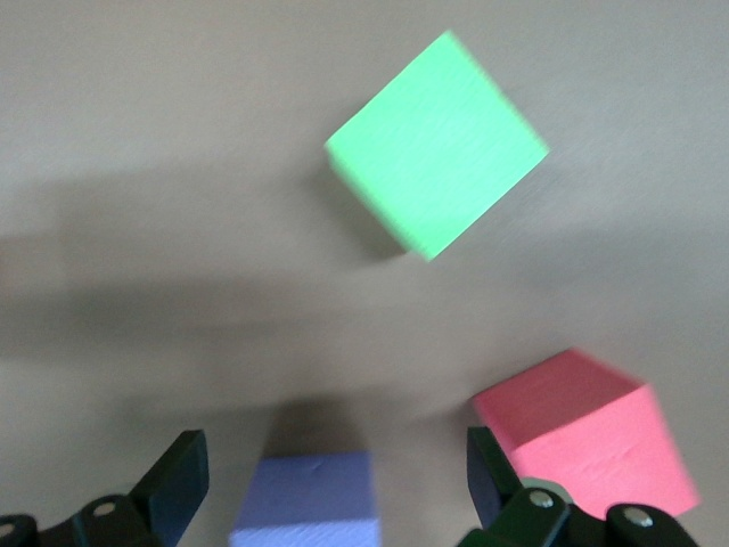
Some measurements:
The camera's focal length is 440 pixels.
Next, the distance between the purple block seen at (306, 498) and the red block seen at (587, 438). roughly 5 inches
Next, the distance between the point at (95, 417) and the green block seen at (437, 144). roughly 9 inches
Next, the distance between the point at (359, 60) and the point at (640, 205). roughly 7 inches
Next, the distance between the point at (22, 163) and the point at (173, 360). roughly 5 inches
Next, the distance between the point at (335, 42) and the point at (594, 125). roughly 5 inches
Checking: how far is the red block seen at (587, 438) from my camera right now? Approximately 7 inches.
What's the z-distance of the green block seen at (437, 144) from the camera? Approximately 6 inches.
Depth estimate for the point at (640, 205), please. Around 9 inches.
